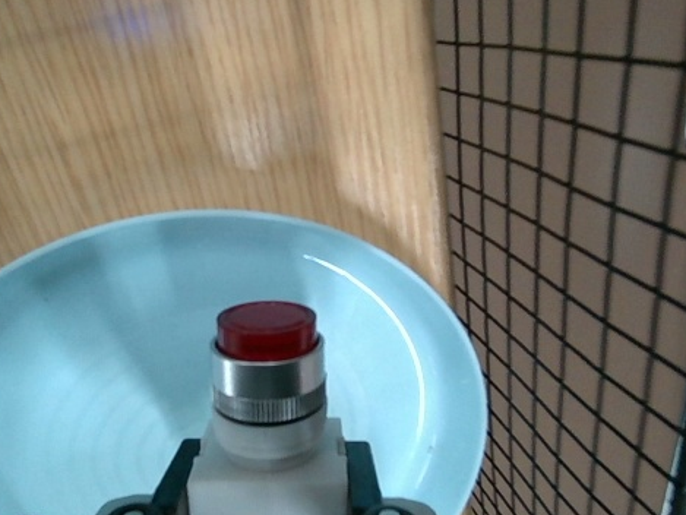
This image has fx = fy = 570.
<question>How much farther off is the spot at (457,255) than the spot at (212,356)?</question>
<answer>2.5 inches.</answer>
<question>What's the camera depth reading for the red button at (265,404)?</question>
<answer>4.8 inches.</answer>
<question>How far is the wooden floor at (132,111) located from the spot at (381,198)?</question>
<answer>2.9 inches.</answer>
